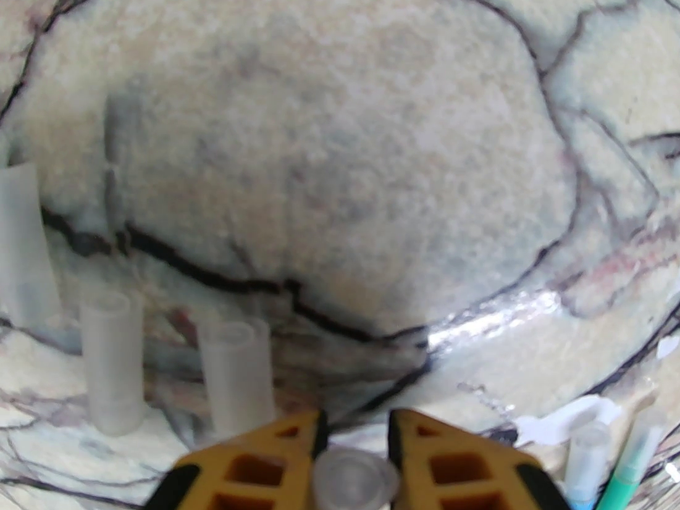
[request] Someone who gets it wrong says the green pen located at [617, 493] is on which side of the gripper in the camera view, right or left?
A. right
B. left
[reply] B.
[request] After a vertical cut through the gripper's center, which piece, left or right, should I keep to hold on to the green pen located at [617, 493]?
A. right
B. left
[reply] A.
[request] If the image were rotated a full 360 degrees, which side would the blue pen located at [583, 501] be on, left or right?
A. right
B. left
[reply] A.
